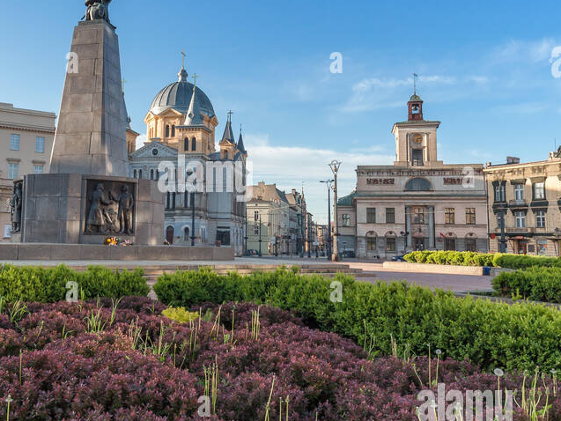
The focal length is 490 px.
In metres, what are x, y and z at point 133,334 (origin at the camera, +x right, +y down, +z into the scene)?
(-1.92, 1.60, 6.10)

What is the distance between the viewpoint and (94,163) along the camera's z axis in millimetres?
17243

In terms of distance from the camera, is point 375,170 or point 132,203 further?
point 375,170

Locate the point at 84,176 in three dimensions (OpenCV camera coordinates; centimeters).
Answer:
(-674, -115, 1603)

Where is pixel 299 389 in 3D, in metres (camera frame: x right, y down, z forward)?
(0.15, 1.69, 4.70)

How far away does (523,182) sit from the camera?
2478 inches

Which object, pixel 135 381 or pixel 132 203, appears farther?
pixel 132 203

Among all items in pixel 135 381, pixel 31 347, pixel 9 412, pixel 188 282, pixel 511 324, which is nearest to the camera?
pixel 9 412

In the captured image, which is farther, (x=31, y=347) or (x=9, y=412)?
(x=31, y=347)

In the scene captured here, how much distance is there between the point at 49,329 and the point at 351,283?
17.0 feet

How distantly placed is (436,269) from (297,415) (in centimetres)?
2646

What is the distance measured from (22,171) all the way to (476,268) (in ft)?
179

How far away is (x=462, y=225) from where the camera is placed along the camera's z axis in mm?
65519

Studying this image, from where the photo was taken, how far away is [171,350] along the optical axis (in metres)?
5.87

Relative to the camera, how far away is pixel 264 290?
31.8 feet

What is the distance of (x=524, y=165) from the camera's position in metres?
62.5

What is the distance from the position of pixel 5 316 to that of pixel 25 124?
62.5 metres

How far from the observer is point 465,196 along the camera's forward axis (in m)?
65.7

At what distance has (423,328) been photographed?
673 cm

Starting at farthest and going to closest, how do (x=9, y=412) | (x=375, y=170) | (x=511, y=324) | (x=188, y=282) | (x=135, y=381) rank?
(x=375, y=170)
(x=188, y=282)
(x=511, y=324)
(x=135, y=381)
(x=9, y=412)

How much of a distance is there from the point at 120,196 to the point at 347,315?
11.3 m

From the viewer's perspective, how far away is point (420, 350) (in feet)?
22.0

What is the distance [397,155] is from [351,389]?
71.2 metres
